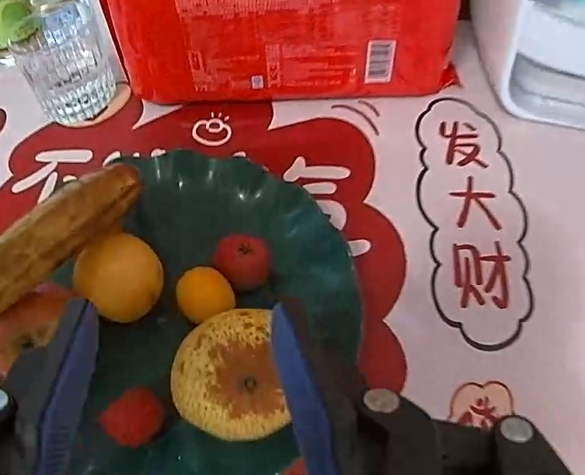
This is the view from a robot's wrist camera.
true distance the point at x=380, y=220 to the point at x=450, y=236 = 52 mm
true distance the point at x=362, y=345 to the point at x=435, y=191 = 131 mm
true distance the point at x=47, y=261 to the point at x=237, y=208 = 134 mm
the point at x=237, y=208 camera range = 313 mm
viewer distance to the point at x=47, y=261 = 215 mm
